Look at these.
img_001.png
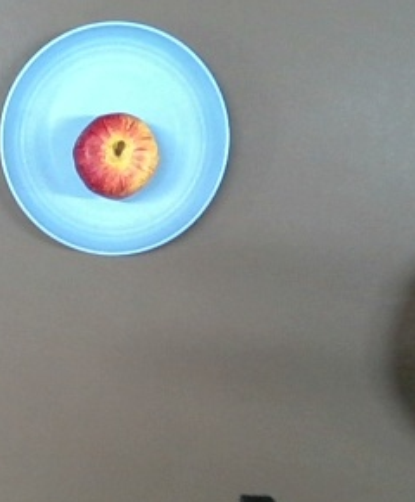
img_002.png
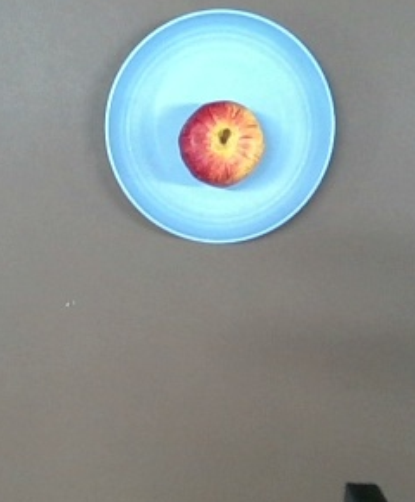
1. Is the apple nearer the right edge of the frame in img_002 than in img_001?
Yes.
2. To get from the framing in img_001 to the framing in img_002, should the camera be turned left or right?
Left.
